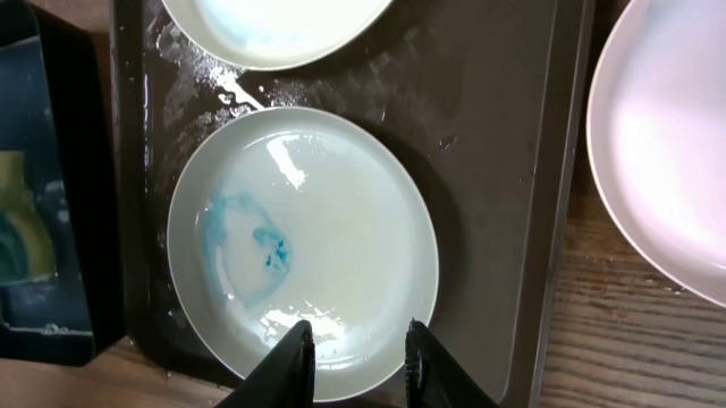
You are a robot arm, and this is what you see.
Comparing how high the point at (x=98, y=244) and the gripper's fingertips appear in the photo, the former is higher.
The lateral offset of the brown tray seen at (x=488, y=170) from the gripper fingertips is 7.1 cm right.
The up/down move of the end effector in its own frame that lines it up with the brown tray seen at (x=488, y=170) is 0.2 cm up.
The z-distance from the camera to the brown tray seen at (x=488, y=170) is 20.5 cm.
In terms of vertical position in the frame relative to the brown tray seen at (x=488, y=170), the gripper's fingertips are further down.
